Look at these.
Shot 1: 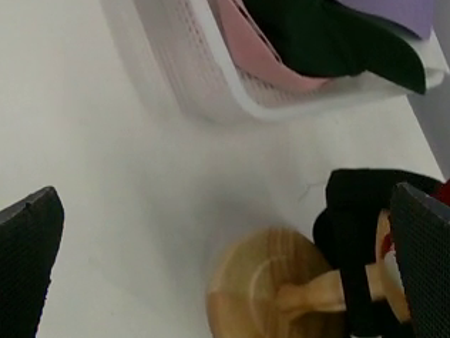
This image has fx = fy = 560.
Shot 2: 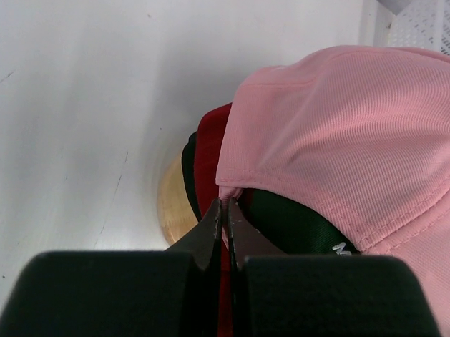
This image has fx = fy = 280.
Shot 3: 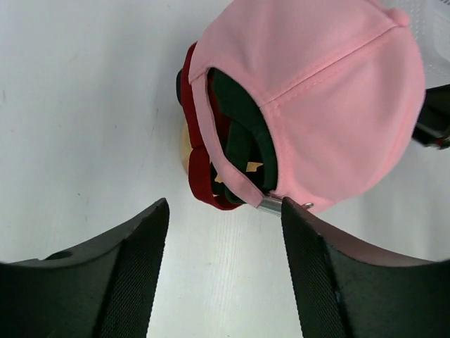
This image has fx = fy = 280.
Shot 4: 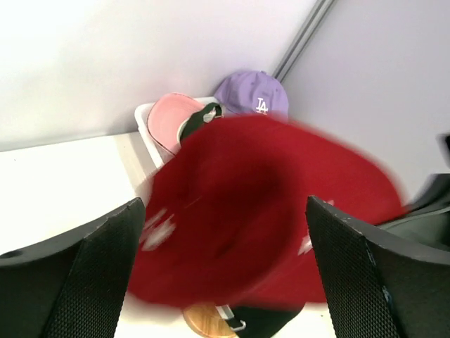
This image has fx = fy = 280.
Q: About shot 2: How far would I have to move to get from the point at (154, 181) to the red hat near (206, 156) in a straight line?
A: 13.5cm
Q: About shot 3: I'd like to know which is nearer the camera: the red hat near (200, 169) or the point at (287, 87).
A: The point at (287, 87)
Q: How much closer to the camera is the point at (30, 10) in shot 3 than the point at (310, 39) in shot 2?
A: 10.0cm
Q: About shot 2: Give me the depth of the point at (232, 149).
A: 15.1cm
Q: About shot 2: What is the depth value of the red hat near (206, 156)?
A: 16.8cm
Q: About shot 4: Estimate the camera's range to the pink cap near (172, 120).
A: 61.9cm
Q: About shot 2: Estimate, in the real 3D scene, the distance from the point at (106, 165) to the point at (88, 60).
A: 10.0cm
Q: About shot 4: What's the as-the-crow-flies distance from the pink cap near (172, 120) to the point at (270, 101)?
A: 24.6cm
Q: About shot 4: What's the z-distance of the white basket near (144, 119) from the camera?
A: 59.4cm
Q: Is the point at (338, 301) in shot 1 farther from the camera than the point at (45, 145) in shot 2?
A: Yes
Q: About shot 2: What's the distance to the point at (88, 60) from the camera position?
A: 26.3cm
